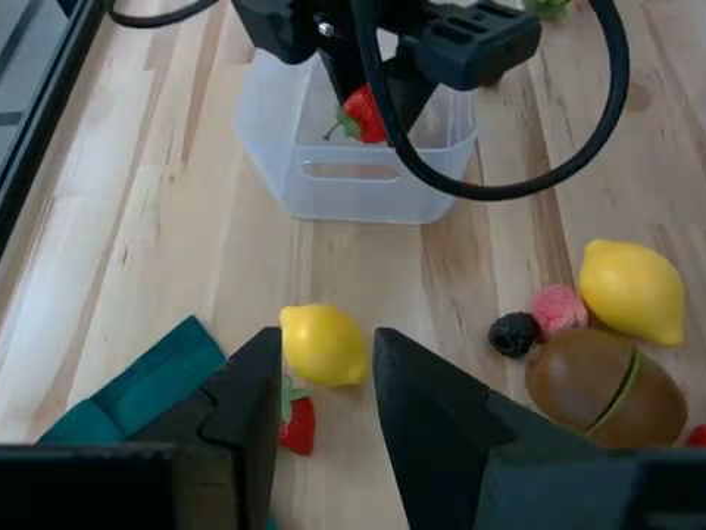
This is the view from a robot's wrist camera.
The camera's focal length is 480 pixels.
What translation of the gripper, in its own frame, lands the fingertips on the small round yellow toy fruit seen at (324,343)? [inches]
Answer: 0.2 inches right, 2.8 inches down, 5.3 inches forward
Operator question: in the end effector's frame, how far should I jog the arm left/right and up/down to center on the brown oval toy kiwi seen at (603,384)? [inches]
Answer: 5.2 inches right, 2.7 inches down
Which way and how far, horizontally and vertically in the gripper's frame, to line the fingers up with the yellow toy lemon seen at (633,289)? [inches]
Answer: 6.4 inches right, 1.4 inches down
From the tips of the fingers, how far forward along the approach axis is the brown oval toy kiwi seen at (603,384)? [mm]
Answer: 89 millimeters
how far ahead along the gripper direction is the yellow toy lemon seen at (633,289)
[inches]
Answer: 5.0 inches
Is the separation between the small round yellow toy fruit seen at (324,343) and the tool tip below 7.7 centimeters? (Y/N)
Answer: N
